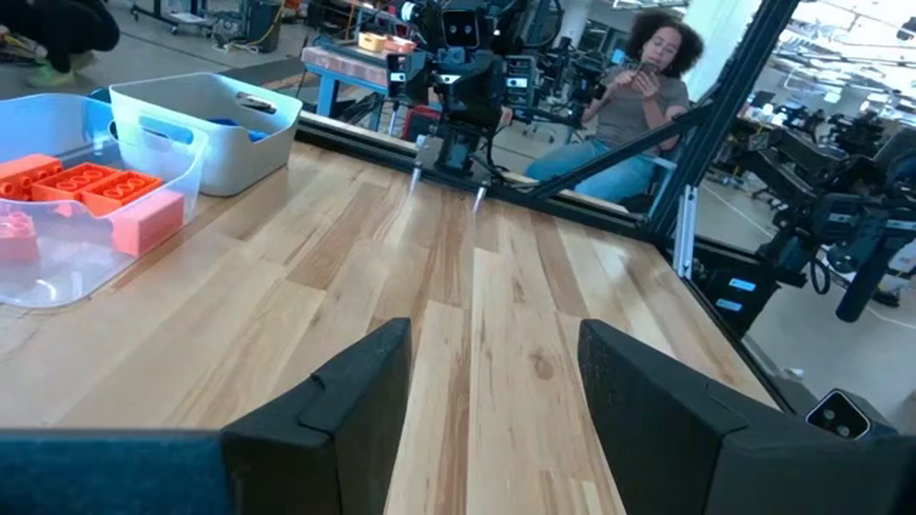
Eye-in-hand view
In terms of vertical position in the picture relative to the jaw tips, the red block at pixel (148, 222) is further up.
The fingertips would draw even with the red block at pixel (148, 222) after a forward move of 26cm.
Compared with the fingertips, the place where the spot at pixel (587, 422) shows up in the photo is lower.
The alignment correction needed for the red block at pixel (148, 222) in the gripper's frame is 26cm to the left and 4cm down.
